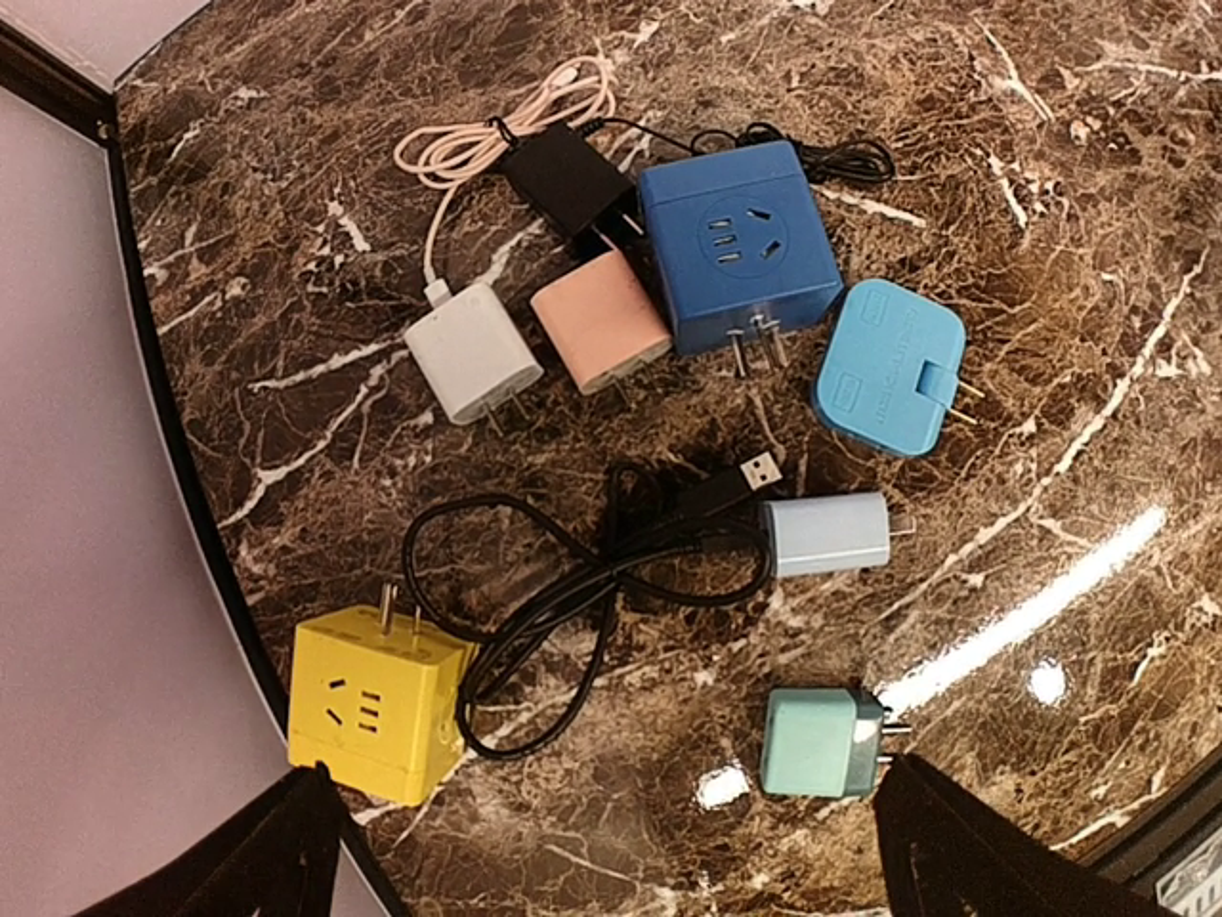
If the robot shifts sideways to the camera's right, does it go away from or toward the white charger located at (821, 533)?
toward
Which side should I shove the white charger from, right or left, so it slides out of the frame across the closer side edge?
left
